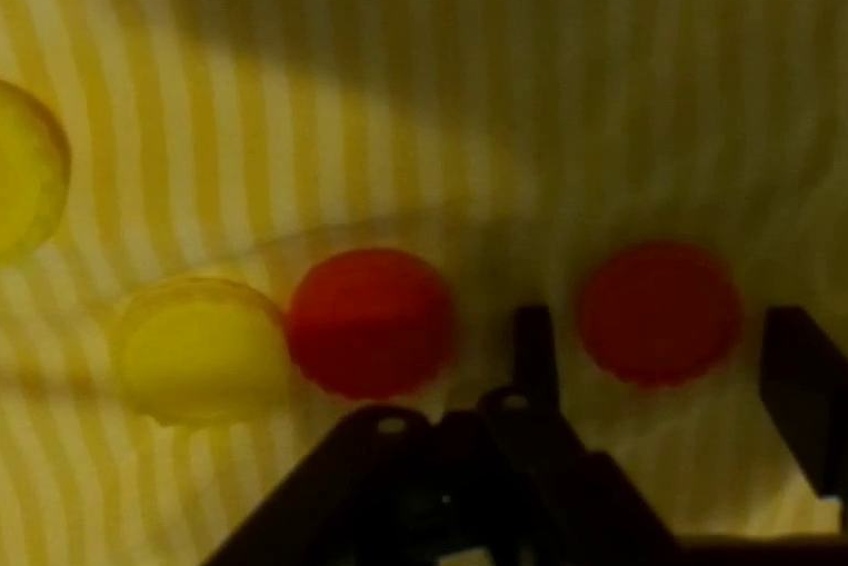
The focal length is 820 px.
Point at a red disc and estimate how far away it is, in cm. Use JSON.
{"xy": [660, 315], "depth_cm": 15.2}
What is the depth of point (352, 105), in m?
0.137
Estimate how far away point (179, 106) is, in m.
0.134
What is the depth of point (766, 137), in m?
0.144
